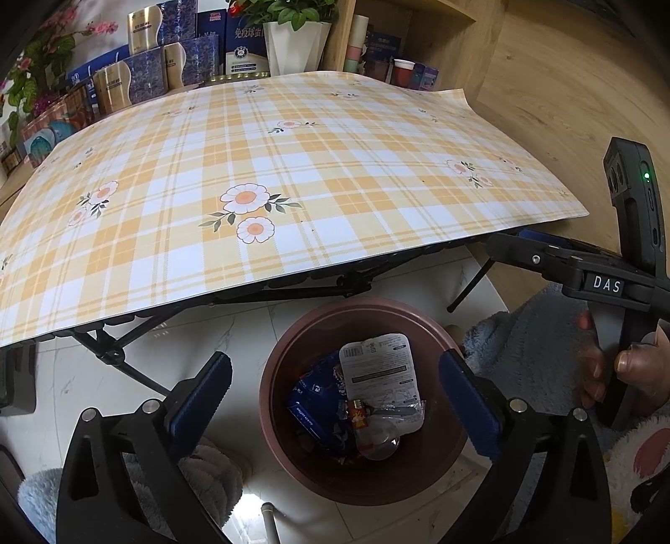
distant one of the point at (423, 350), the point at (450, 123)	the point at (450, 123)
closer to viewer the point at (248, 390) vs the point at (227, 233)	the point at (227, 233)
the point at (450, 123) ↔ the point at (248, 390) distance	29.5 inches
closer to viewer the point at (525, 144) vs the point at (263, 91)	the point at (263, 91)
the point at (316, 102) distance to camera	14.3 inches
